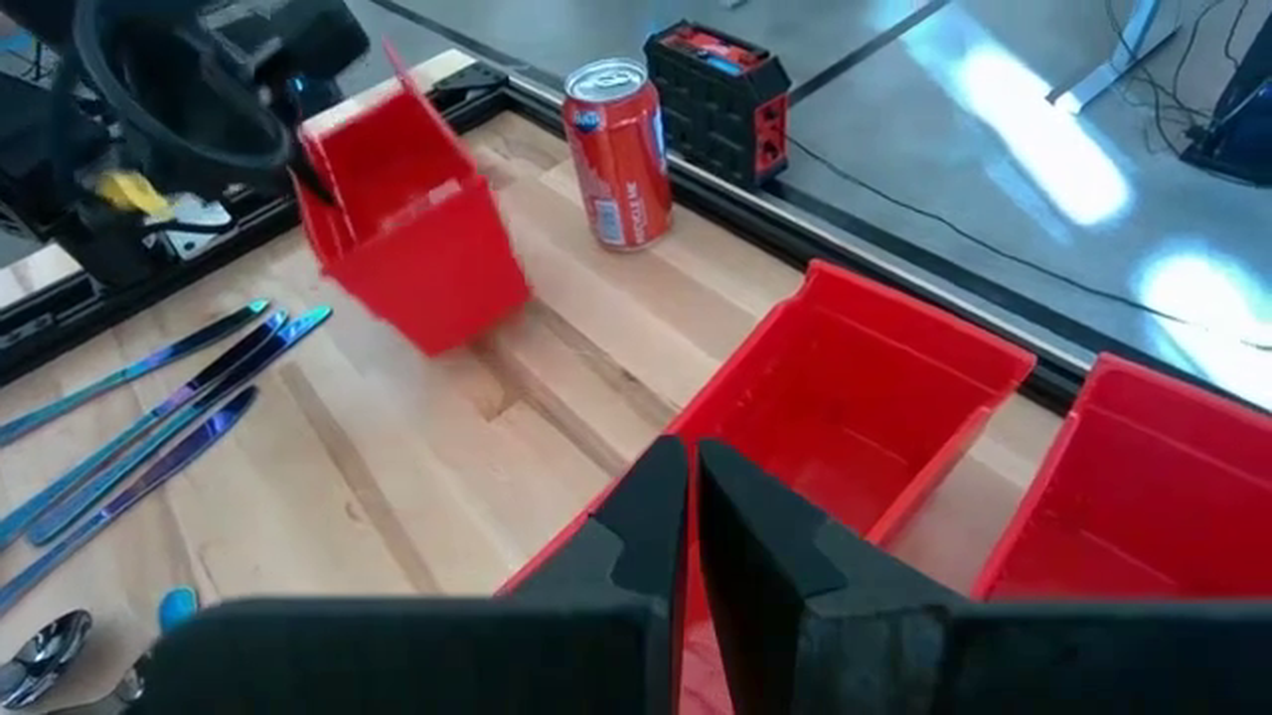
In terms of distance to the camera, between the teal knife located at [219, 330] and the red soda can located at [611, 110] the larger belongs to the teal knife.
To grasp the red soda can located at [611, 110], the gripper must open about 6.2 cm.
